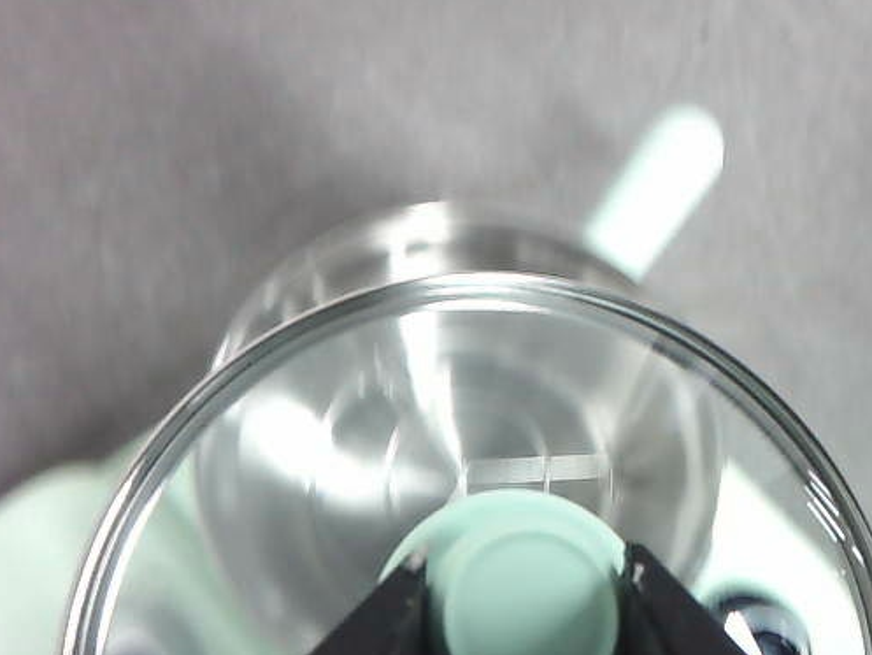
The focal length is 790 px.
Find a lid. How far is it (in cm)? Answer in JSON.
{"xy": [404, 401], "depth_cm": 18.3}
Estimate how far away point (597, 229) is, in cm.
28.8
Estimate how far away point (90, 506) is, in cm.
27.6
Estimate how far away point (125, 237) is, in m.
0.395
